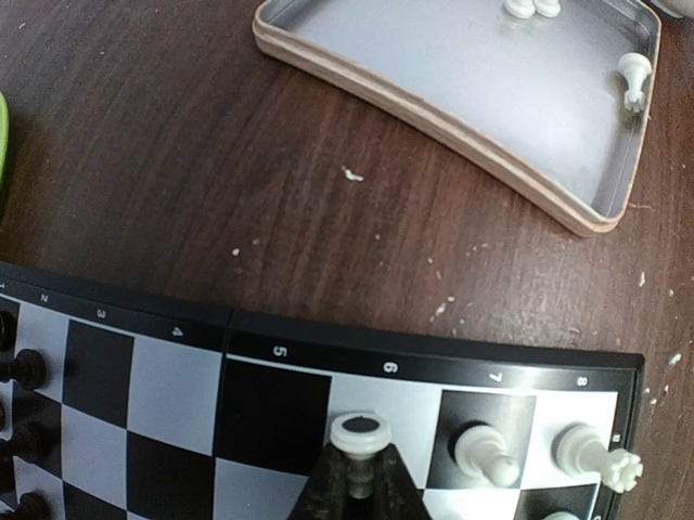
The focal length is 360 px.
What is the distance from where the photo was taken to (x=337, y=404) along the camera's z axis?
99mm

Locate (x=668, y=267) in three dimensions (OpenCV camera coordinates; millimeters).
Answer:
(138, -2, 122)

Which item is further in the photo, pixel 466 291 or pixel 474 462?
pixel 466 291

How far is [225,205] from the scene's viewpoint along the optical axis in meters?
0.125

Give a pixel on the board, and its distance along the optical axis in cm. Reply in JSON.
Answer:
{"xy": [434, 351], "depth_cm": 10.1}

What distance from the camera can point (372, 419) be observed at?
93 mm

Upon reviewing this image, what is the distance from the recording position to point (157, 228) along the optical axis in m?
0.124

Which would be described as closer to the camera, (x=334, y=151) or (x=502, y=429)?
(x=502, y=429)

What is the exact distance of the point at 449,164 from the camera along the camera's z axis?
0.128 m

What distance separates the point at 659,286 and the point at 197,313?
0.590 feet

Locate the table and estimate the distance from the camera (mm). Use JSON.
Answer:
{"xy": [164, 163], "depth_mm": 128}

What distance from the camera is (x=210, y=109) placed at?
132 millimetres

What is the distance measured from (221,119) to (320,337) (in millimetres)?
95

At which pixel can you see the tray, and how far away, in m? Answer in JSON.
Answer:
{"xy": [455, 55], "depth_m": 0.136}

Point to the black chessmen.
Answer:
(24, 369)

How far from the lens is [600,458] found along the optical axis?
0.078m

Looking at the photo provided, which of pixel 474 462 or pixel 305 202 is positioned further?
pixel 305 202

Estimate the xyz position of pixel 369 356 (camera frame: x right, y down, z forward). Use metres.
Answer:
(0.003, 0.024, 0.101)

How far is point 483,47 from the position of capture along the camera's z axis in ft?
0.449

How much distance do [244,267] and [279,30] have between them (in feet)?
0.306

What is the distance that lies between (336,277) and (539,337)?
7.5 centimetres
